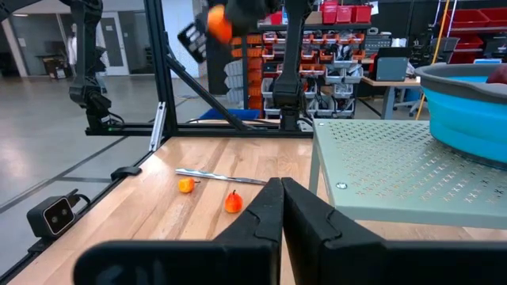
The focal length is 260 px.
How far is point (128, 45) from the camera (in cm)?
462.3
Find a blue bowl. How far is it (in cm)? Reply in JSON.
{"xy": [467, 102], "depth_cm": 22.3}
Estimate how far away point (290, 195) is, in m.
0.086
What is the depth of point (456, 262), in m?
0.035
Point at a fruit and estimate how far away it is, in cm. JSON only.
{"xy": [234, 200], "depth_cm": 42.9}
